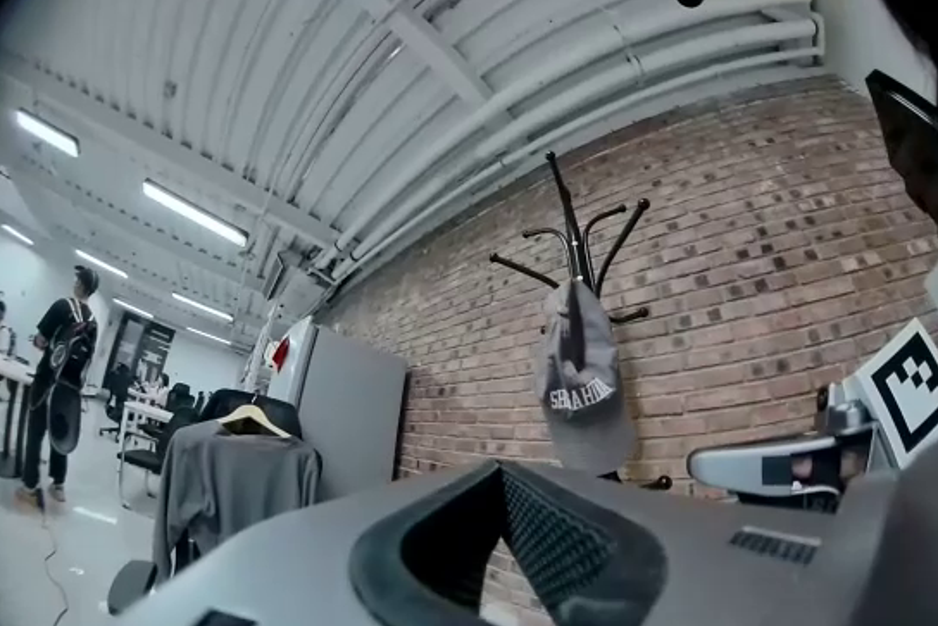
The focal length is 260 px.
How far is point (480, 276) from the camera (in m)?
1.31
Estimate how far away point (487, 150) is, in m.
1.24
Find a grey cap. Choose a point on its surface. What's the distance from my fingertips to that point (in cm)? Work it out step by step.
Where the fingertips would meet: pixel (517, 461), depth ≈ 11.0 cm
Grey cap: pixel (578, 385), depth ≈ 31.2 cm
Ahead = object depth - fingertip depth = 31.2 - 11.0 = 20.2 cm
Right of the fingertips ≈ 9.0 cm
Down from the fingertips ≈ 0.1 cm
Distance = sqrt(ahead^2 + right^2 + down^2) = sqrt(20.2^2 + 9.0^2 + 0.1^2) = 22.1 cm
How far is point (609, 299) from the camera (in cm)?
86.1
